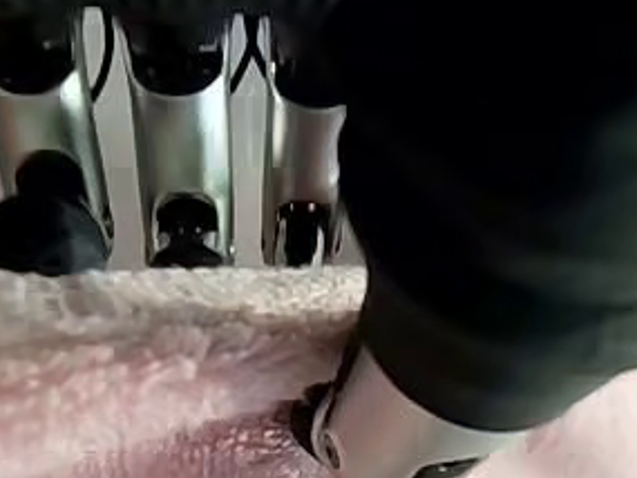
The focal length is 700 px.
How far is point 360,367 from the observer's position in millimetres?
104

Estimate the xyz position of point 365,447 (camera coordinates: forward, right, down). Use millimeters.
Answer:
(113, 8, 35)

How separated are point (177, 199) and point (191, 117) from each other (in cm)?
1.9

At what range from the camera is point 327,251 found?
15.4 centimetres

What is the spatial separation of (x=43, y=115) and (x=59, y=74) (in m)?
0.011

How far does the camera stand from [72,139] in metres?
0.149

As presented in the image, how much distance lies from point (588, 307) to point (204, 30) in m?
0.079

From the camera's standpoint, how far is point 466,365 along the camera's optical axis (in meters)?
0.078

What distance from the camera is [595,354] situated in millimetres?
70

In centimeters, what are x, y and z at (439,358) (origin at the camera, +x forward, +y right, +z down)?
(8.0, 1.4, 1.4)

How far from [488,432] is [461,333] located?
0.089 feet

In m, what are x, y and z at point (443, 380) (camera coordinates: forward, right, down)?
(0.084, 0.015, 0.017)

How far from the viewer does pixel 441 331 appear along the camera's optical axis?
2.93 inches

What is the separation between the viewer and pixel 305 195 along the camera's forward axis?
0.157 metres

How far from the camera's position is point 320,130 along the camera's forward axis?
0.148m

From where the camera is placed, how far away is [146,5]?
0.082m
